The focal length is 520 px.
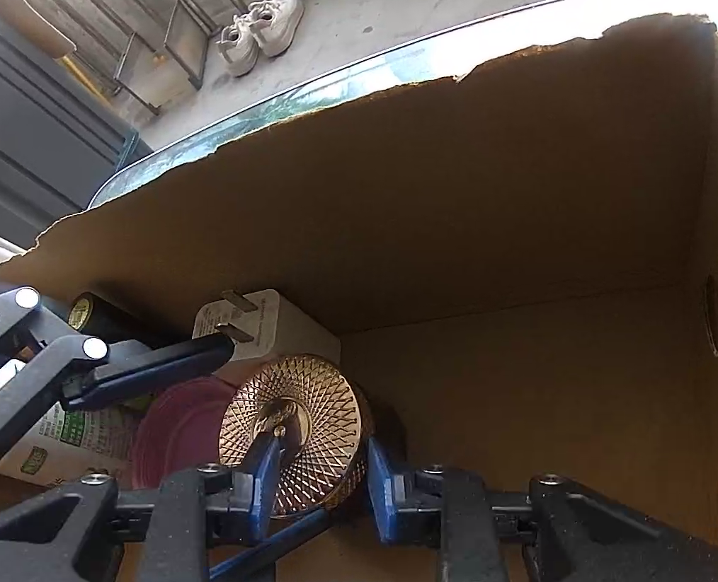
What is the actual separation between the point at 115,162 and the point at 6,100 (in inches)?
12.59

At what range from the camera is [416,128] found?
0.412 feet

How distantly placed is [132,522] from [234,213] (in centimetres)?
10.5

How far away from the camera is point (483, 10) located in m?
0.988

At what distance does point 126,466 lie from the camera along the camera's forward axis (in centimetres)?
21.3

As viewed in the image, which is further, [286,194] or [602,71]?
[286,194]

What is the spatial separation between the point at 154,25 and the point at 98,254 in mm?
1664

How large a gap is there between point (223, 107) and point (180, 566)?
133.5cm

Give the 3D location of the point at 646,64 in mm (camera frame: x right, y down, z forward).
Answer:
(64, -50, 96)

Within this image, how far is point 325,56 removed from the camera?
1153 millimetres

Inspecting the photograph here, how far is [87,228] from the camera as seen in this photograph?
0.172 m

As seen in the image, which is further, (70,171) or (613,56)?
(70,171)

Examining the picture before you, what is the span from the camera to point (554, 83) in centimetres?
10.7

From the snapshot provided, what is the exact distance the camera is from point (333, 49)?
1.151 meters

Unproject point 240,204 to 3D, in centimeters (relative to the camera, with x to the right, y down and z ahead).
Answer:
(-3.6, -2.7, 15.8)

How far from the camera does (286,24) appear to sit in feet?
4.053

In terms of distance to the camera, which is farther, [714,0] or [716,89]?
[714,0]

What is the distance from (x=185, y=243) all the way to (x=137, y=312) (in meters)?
0.068

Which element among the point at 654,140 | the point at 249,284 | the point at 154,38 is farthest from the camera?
the point at 154,38

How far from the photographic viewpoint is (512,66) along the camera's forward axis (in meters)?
0.105

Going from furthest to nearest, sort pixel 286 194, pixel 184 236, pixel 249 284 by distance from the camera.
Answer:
pixel 249 284, pixel 184 236, pixel 286 194

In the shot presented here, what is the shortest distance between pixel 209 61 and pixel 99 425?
4.859ft

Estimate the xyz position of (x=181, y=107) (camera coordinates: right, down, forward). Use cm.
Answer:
(-49.4, -53.0, 137.7)
